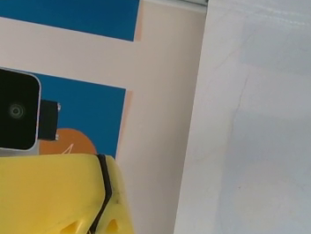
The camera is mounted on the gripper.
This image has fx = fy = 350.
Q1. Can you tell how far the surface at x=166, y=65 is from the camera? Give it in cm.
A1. 80.0 centimetres.

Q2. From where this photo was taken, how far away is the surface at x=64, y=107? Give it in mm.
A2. 734 millimetres.

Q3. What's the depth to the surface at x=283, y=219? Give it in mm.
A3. 386 millimetres.

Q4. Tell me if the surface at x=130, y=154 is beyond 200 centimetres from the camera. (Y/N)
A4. N.

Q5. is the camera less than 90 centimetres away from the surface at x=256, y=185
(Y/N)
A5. Y.

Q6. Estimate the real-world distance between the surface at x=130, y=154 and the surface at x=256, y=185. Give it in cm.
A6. 36.2 centimetres.

